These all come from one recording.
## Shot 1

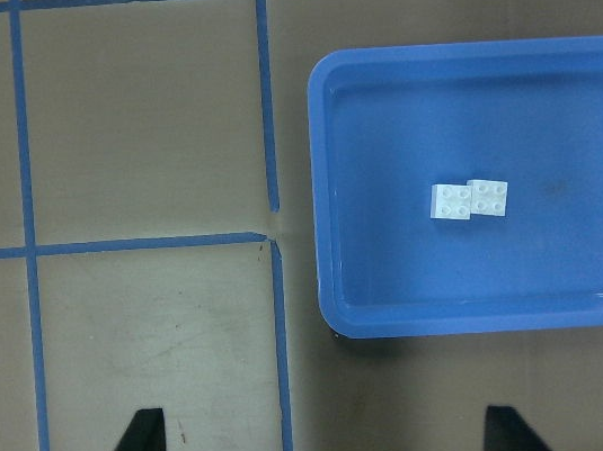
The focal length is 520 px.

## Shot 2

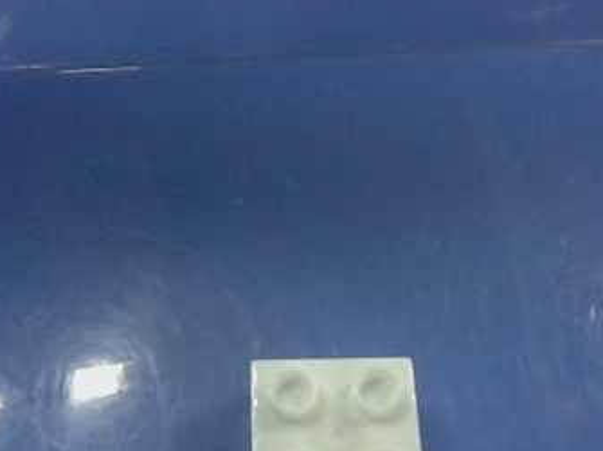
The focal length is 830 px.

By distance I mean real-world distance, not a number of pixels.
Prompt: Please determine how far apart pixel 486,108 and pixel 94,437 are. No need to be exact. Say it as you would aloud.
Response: Thirteen centimetres.

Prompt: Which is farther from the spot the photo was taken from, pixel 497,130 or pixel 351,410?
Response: Pixel 497,130.

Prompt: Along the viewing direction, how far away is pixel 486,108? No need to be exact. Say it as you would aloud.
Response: Twenty-two centimetres.

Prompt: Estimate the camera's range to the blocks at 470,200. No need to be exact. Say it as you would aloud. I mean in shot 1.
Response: Forty-nine centimetres.

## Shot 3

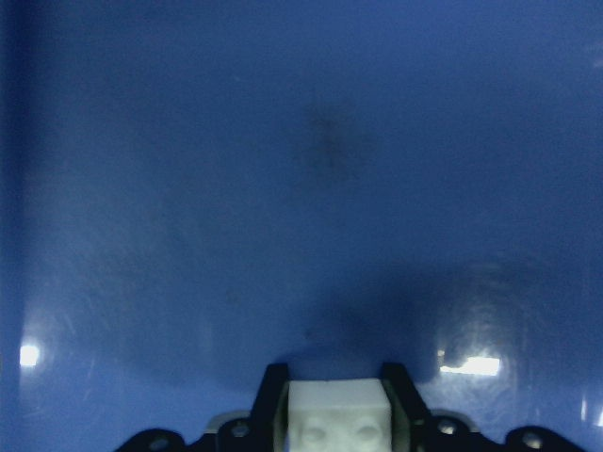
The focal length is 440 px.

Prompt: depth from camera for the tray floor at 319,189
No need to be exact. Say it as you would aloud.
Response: Sixteen centimetres.

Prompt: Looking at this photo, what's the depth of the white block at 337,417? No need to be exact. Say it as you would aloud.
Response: Fourteen centimetres.

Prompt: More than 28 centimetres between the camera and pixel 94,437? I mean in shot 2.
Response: No.

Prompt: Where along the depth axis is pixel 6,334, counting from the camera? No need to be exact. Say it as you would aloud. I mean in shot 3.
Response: Fifteen centimetres.

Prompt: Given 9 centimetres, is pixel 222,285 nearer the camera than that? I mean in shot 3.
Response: No.

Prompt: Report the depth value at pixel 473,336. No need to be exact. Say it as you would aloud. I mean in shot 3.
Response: Sixteen centimetres.

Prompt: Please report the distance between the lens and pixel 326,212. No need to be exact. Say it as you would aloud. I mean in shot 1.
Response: Forty-eight centimetres.

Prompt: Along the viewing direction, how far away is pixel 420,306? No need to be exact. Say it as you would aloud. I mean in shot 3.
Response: Sixteen centimetres.

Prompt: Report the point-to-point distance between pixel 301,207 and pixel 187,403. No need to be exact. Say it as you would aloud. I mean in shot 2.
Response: Six centimetres.

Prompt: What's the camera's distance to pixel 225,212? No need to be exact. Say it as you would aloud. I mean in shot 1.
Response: Fifty-two centimetres.

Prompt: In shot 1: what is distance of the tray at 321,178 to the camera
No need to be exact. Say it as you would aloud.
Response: Forty-eight centimetres.

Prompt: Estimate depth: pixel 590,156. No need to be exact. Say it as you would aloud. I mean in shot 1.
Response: Fifty-one centimetres.

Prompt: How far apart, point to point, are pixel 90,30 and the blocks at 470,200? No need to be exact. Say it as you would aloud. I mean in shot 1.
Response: Forty-one centimetres.

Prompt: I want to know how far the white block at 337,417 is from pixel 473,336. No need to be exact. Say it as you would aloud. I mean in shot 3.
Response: Six centimetres.

